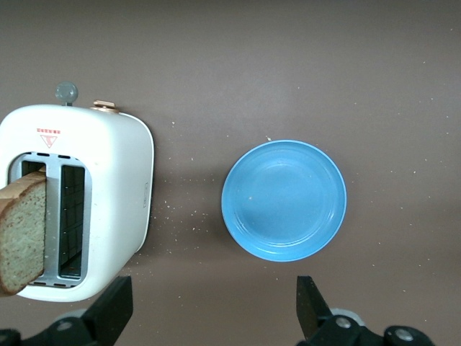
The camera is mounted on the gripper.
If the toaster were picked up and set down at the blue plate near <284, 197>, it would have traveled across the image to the right.
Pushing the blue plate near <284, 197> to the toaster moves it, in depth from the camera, closer
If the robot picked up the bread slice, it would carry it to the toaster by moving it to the right in the frame.
